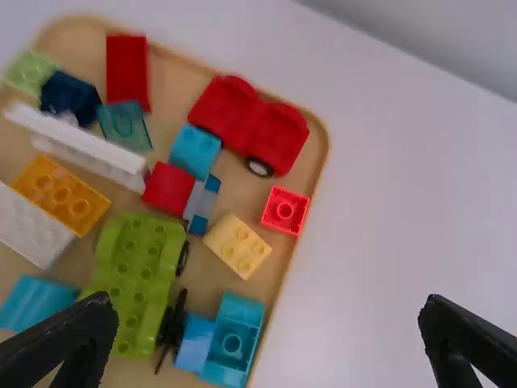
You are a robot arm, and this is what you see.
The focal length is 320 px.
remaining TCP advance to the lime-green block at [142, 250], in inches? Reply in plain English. The approach depth from the fingertips to the lime-green block at [142, 250] is about 4.4 inches.
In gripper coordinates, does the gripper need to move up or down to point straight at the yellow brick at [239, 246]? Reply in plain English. For pointing at the yellow brick at [239, 246], the required vertical shift in the end effector's frame is down.
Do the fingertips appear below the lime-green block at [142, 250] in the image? Yes.
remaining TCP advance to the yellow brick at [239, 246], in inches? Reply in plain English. The approach depth from the fingertips to the yellow brick at [239, 246] is about 5.0 inches.
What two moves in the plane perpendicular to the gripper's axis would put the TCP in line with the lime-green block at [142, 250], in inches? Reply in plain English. Aligning the claw with the lime-green block at [142, 250] in gripper coordinates takes 3.4 inches left and 2.3 inches down.
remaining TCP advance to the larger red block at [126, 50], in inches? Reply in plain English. The approach depth from the fingertips to the larger red block at [126, 50] is about 8.5 inches.
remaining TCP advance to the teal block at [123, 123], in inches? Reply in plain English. The approach depth from the fingertips to the teal block at [123, 123] is about 6.8 inches.
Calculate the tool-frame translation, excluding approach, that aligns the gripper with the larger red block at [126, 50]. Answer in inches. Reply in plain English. To center the larger red block at [126, 50] on the tool axis, the gripper moves 4.5 inches left and 2.7 inches up.
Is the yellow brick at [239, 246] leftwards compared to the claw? yes
